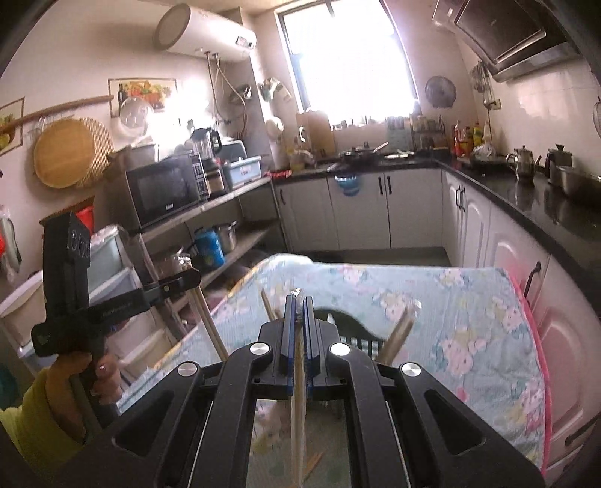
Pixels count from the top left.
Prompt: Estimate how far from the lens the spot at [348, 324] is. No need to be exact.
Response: 0.3 m

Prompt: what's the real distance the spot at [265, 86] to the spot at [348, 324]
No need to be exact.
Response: 2.2 m

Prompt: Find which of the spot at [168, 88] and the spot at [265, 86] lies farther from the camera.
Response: The spot at [265, 86]

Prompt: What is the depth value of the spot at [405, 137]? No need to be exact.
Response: 1.7 m

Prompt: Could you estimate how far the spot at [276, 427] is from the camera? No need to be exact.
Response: 0.3 m

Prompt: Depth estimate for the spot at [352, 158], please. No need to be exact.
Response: 1.5 m

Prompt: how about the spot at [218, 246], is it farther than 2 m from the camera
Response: No

